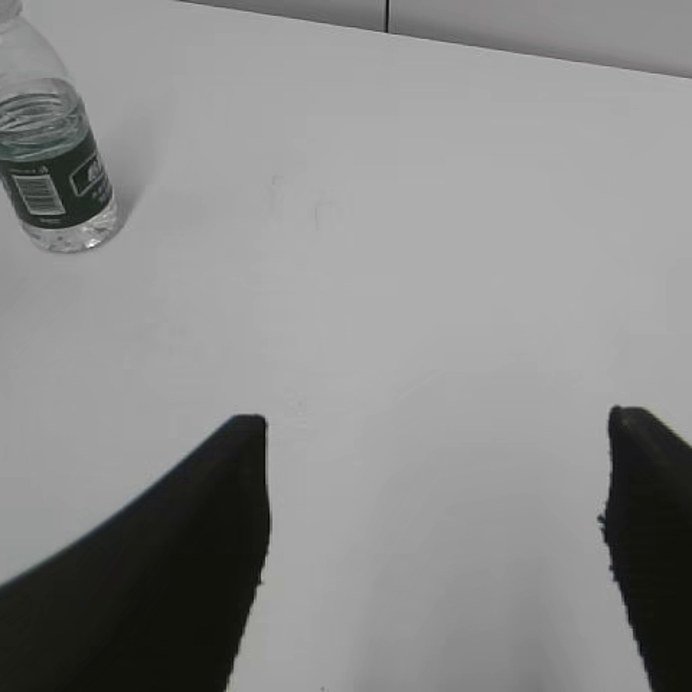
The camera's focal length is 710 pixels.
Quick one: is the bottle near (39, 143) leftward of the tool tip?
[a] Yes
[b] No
a
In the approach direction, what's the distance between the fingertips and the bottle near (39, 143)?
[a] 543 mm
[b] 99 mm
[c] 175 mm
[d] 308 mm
d
